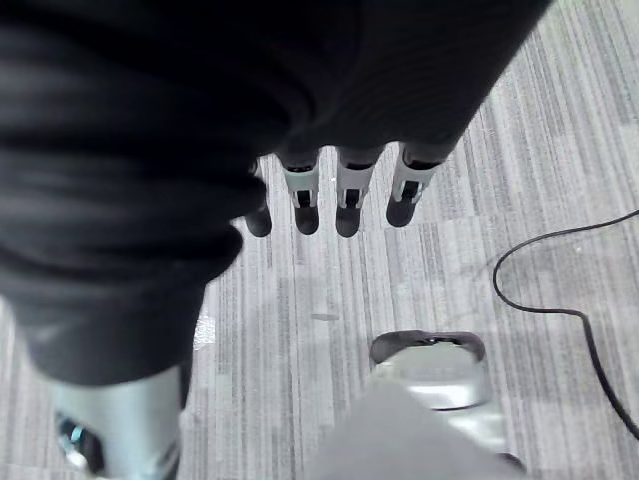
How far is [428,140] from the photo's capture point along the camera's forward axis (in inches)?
4.03

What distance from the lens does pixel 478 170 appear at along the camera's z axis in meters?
0.607

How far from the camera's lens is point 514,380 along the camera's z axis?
0.520 meters

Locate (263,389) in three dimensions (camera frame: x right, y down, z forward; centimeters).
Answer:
(-8.3, 27.2, 64.0)

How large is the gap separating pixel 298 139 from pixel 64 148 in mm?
64

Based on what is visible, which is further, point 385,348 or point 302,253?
point 302,253

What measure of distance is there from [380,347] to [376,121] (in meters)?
0.524

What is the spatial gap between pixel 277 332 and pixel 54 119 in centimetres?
62.7

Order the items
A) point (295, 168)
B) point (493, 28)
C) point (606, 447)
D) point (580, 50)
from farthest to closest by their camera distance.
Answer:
point (580, 50), point (606, 447), point (295, 168), point (493, 28)

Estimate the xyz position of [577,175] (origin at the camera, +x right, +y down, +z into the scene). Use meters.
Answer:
(0.487, -0.141, 0.561)

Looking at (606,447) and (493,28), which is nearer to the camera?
(493,28)

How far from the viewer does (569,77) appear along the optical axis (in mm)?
599

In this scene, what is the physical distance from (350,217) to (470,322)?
1.550 ft

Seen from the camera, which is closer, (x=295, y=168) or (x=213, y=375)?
(x=295, y=168)

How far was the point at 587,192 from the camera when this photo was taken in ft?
1.809

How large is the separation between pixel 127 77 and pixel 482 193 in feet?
2.193

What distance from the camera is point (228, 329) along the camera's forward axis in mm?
675

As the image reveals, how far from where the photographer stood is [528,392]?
51.1 cm

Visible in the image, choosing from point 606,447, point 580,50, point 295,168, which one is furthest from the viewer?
point 580,50

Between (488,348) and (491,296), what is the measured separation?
0.295 ft

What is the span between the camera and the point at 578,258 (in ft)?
1.724

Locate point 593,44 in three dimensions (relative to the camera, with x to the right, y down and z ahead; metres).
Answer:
(0.561, -0.407, 0.597)

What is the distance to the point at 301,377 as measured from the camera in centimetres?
62.1
